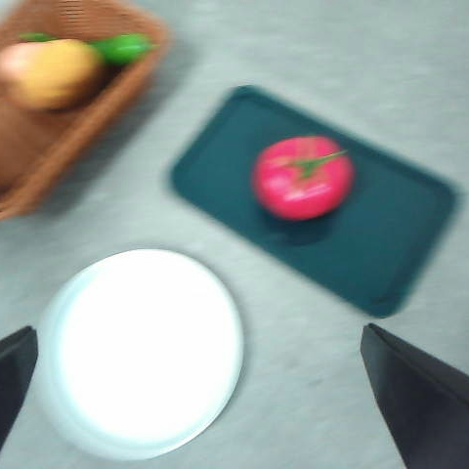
Estimate the distance between the fingertips and the tomato at (304, 176). A rough figure will do.
297 mm

